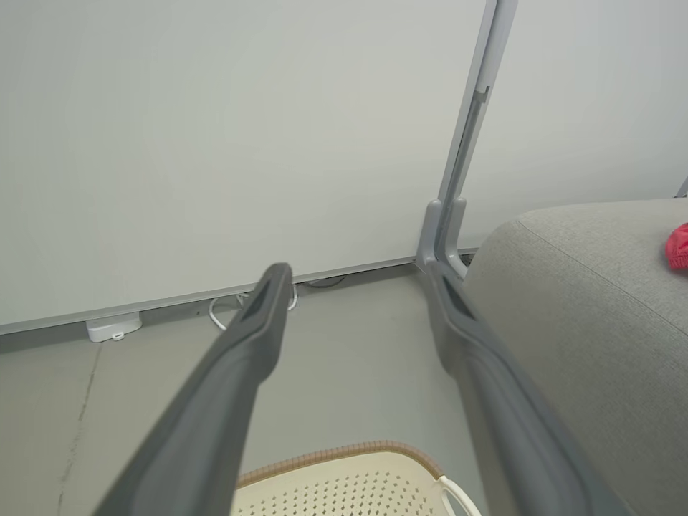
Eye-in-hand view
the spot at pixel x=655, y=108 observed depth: 909 mm
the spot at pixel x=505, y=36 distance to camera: 663 mm
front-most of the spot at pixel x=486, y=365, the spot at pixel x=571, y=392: the spot at pixel x=486, y=365
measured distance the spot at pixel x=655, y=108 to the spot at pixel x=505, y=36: 626 mm
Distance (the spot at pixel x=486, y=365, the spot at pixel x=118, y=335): 818 mm
